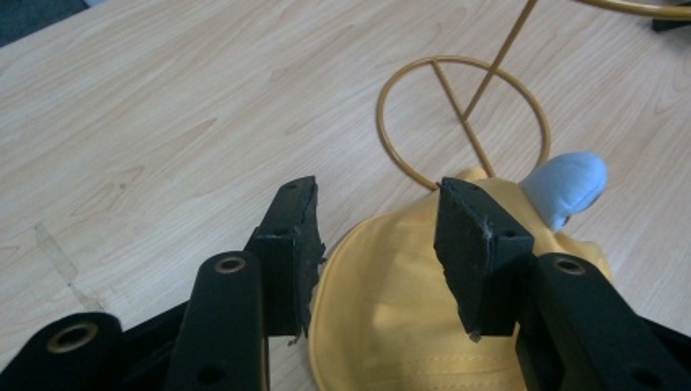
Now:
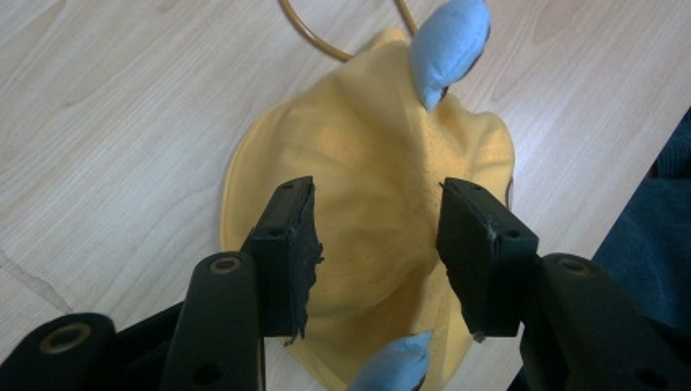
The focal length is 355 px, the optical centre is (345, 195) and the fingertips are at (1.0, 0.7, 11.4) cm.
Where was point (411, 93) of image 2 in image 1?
[535, 217]
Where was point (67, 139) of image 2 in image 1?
[189, 222]
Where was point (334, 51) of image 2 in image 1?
[424, 180]
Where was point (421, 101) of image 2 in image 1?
[547, 225]
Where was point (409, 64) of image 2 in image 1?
[527, 195]
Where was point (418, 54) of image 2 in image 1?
[542, 188]
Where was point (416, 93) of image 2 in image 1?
[541, 218]
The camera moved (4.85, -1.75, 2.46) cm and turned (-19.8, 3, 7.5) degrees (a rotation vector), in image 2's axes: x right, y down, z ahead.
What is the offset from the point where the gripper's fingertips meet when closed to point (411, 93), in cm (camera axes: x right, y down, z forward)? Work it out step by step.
Same point in image 1: (535, 217)
Lens distortion: small
With the camera's turn undone = (535, 217) rotated by (19.8, -3, -7.5) degrees = (514, 68)
Disparity in x = 514 - 411 = 103 px
Pixels from centre = 514 - 345 = 169 px
Depth = (focal length * move right - pixels from centre * move ahead) / disparity = (355 * 4.85 - 169 * 2.46) / 103 = (1721.75 - 415.74) / 103 = 1306.01 / 103 = 12.7 cm
Right of the camera = (x - centre x) * depth / focal length = (411 - 345) * 12.7 / 355 = 2.4 cm
Down from the camera = (y - centre y) * depth / focal length = (93 - 195) * 12.7 / 355 = -3.6 cm
From the fingertips = (right, down, depth) - fingertips = (2.4, -3.6, 12.7) - (1.0, 0.7, 11.4) = (1.4, -4.3, 1.3) cm
Would closing now pinch that exact spot? no
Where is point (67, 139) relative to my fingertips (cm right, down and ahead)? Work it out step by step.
Same point in image 1: (189, 222)
Lens distortion: small
With the camera's turn undone = (189, 222) rotated by (19.8, -3, -7.5) degrees = (159, 119)
Disparity in x = 159 - 67 = 92 px
Pixels from centre = 159 - 345 = -186 px
Depth = (focal length * move right - pixels from centre * move ahead) / disparity = (355 * 4.85 - (-186) * 2.46) / 92 = (1721.75 - (-457.56)) / 92 = 2179.31 / 92 = 23.7 cm
Right of the camera: about -18.8 cm
Down from the camera: about -3.8 cm
From the fingertips = (right, down, depth) - fingertips = (-18.8, -3.8, 23.7) - (1.0, 0.7, 11.4) = (-19.8, -4.5, 12.3) cm
Would closing now pinch that exact spot? no
